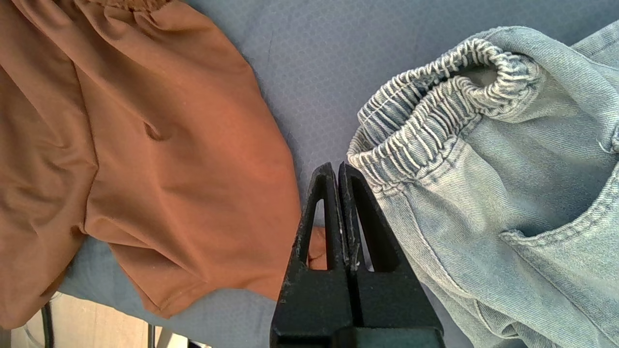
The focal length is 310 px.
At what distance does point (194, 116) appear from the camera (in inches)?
12.72

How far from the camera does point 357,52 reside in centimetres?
31.2

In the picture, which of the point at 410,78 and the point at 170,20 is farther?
the point at 170,20

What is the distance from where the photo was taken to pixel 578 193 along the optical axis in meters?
0.22

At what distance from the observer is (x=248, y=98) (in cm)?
31.9

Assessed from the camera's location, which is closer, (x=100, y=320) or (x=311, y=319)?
(x=311, y=319)

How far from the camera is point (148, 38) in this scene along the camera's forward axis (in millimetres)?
316

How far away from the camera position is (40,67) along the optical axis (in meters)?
0.34

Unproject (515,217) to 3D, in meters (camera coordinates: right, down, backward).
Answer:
(0.160, 0.031, -0.241)

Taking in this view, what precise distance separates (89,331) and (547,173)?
1576mm

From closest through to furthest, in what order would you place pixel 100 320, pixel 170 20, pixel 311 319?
1. pixel 311 319
2. pixel 170 20
3. pixel 100 320

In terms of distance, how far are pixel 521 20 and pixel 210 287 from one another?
1.361 ft

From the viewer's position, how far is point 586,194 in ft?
0.71

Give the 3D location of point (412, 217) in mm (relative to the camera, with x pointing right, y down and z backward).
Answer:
(84, 33, -258)

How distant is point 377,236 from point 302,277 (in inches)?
1.13

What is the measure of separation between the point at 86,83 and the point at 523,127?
0.44m

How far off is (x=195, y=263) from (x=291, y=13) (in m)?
0.28

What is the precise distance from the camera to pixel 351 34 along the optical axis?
31.0 cm

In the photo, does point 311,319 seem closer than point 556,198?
Yes

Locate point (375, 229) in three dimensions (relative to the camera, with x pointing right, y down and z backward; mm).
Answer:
(20, 16, -99)

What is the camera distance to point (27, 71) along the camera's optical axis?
330 mm

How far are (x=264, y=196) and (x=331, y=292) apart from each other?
0.821 feet

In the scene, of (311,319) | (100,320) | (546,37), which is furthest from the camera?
(100,320)
